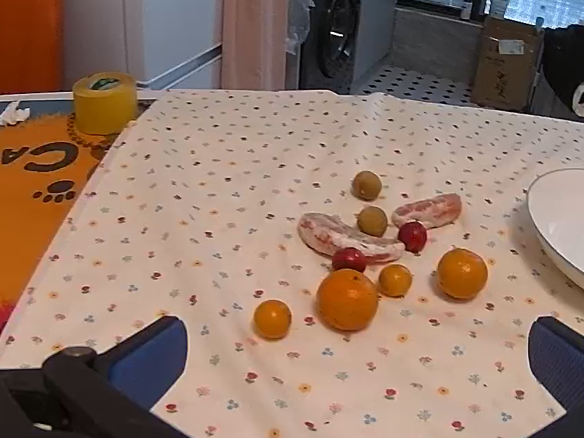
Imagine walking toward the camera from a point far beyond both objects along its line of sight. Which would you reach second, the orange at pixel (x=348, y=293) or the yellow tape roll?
The orange
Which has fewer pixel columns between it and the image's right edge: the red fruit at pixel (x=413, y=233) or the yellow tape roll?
The red fruit
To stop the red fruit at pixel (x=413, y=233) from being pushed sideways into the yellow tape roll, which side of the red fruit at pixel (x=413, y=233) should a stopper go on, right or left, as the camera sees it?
Left
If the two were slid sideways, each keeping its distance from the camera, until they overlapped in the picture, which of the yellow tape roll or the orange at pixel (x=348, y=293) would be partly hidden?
The yellow tape roll
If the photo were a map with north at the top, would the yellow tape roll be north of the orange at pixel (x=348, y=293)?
Yes
